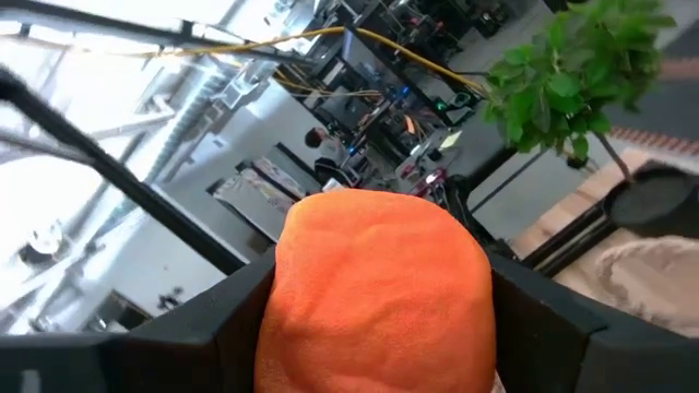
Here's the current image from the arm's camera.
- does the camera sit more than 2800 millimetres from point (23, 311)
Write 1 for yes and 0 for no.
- 1
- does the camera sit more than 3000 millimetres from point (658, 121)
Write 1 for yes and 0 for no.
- 0
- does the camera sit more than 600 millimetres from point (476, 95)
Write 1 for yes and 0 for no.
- 1
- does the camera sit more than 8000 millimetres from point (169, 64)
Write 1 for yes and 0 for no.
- 0
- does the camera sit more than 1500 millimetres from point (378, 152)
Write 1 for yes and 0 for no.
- 1
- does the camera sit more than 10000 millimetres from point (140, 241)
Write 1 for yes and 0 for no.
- 0
